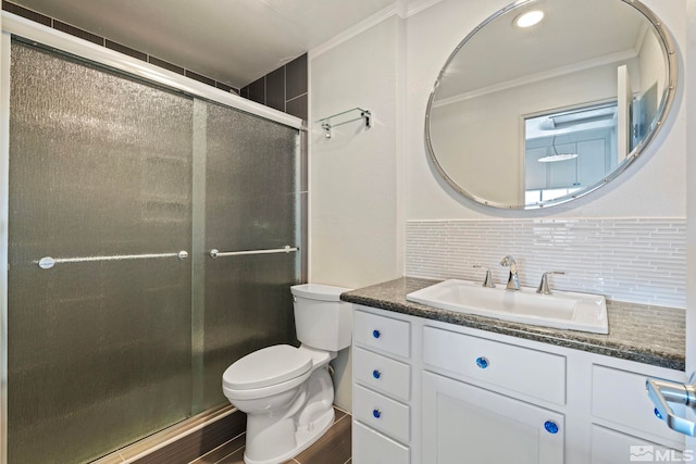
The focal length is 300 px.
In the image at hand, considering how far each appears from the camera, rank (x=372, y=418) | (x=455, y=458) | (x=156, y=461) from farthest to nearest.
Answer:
1. (x=156, y=461)
2. (x=372, y=418)
3. (x=455, y=458)

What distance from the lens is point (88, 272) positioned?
1268 mm

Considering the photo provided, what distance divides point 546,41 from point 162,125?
1737 millimetres

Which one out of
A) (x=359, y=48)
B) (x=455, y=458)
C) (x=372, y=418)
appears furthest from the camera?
(x=359, y=48)

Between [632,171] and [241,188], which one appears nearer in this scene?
[632,171]

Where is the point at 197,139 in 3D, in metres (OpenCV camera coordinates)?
(-0.79, -0.49, 1.59)

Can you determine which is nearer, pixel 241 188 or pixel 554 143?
pixel 554 143

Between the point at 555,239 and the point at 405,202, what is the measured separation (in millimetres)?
690

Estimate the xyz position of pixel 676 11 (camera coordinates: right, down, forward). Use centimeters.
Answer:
(109, -73, 100)

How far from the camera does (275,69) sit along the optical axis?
221cm

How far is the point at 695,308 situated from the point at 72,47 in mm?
1924

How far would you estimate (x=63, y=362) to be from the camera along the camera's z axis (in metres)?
1.22

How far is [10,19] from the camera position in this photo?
3.45ft

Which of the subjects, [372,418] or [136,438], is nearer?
[372,418]

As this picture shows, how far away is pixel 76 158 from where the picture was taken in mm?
1229

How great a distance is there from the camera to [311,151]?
6.61ft

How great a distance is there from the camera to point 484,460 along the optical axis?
0.88m

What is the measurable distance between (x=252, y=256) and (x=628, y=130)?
1.80 m

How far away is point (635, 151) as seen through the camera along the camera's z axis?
1.04 meters

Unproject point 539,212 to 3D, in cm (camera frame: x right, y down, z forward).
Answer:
(78, -8, 123)

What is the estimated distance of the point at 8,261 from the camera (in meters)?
1.08

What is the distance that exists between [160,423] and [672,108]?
2.43 m

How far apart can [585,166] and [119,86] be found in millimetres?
1947
